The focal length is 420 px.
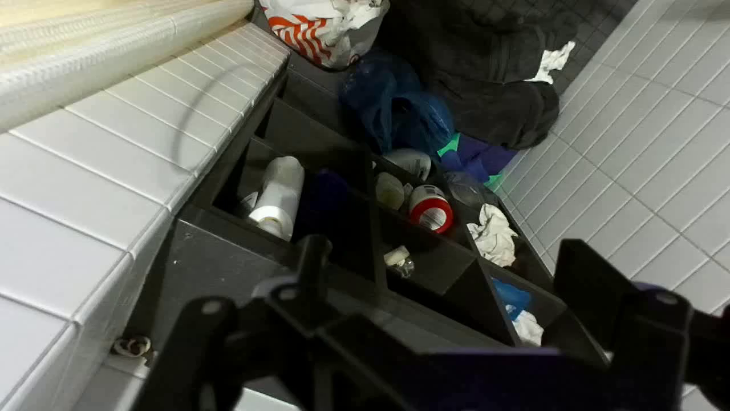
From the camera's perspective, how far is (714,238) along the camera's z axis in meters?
0.725

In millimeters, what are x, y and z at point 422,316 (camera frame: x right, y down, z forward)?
(75, 145, 548)

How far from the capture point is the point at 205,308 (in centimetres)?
10.3

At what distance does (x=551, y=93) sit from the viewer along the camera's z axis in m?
1.251

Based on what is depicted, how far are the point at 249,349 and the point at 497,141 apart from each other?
4.447 feet

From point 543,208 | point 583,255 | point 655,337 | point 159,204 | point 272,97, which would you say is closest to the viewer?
point 655,337

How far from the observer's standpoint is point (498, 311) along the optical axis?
0.706 metres

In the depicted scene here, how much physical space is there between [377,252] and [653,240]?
57.8 centimetres

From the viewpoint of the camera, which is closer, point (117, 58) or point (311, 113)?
point (117, 58)

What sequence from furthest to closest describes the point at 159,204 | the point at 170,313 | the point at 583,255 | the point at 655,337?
the point at 170,313 → the point at 159,204 → the point at 583,255 → the point at 655,337

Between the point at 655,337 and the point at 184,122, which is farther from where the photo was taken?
the point at 184,122

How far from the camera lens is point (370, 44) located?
47.25 inches

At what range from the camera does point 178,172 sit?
0.465 m

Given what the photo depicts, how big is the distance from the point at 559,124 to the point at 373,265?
93.9 centimetres

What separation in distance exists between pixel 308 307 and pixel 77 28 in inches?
20.98

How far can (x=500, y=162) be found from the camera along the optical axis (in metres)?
1.445

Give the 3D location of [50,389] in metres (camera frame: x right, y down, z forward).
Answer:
(-0.203, 0.118, 0.270)

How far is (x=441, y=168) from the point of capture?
1.362m

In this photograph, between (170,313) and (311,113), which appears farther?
(311,113)

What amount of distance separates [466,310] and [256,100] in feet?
1.852

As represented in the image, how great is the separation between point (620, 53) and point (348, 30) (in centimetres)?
76.9

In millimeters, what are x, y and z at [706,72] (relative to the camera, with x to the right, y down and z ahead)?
(719, -281, 883)

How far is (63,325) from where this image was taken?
261 mm
